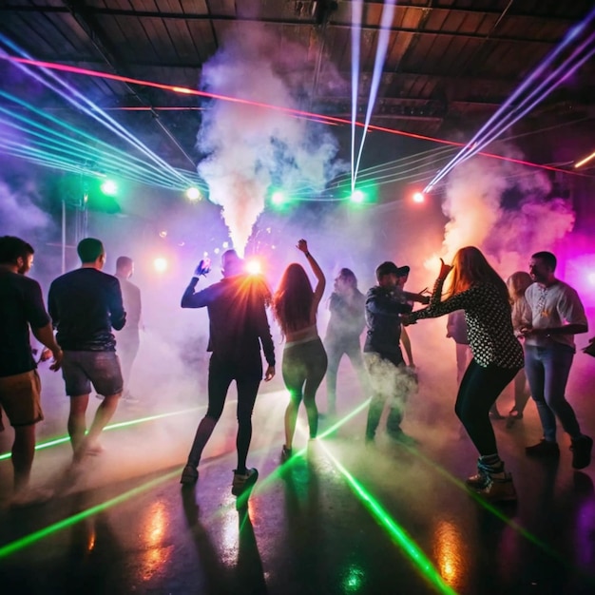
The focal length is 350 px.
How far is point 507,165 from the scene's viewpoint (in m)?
8.55

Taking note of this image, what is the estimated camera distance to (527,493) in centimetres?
307

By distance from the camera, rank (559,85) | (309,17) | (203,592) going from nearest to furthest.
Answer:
(203,592)
(309,17)
(559,85)

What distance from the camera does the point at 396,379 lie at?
425 cm

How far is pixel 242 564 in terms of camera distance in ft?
7.14

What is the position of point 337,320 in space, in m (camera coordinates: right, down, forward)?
(0.64, 0.37, 5.57)

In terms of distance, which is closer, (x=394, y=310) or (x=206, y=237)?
(x=394, y=310)

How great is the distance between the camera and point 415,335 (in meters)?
10.9

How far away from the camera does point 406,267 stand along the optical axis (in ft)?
14.6

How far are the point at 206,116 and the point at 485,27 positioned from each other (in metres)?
5.02

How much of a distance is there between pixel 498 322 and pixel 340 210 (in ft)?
36.1

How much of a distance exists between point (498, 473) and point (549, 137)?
7.76m

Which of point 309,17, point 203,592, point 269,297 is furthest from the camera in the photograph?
point 309,17

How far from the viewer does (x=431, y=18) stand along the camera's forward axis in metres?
4.65

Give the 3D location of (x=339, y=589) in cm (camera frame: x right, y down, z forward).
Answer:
(24, 163, 198)

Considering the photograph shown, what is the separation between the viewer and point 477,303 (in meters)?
3.04

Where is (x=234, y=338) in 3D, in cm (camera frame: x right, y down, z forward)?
(-57, 37, 321)

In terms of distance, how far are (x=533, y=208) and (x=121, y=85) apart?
9437 mm

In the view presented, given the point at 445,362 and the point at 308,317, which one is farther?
the point at 445,362

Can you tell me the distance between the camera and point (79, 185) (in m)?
8.69

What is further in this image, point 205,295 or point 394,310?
point 394,310

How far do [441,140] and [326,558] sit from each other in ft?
26.0

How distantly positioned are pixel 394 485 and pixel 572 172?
8644 millimetres
